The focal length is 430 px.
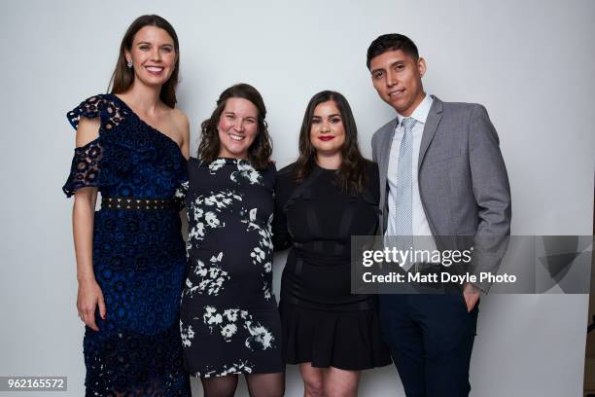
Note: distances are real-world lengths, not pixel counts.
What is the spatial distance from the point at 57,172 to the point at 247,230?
4.30 feet

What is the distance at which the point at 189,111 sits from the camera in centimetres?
243

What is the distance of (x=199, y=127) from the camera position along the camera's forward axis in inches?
96.2

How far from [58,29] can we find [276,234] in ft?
5.61

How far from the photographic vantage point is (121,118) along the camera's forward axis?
5.88 ft

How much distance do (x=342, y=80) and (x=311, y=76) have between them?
0.18 meters

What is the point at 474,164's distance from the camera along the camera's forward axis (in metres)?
1.71

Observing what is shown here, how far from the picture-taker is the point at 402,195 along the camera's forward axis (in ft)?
6.09

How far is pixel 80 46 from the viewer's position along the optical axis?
2.45 m

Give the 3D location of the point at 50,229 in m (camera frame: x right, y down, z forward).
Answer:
(-1.42, 0.18, 2.49)

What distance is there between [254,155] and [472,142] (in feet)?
3.22

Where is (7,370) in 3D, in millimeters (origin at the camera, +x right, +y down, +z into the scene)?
(-1670, 987, 2500)

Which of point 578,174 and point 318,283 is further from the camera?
point 578,174

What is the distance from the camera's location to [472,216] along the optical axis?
1781 millimetres

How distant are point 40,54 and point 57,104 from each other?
0.30 meters

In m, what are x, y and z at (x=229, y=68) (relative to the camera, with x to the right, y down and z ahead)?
(-0.38, -0.73, 2.45)

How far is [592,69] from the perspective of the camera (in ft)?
8.36

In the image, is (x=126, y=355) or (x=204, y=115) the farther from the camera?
(x=204, y=115)

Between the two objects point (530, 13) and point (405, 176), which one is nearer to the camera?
point (405, 176)

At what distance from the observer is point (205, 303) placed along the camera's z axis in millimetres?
1860

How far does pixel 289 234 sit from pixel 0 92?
186 centimetres
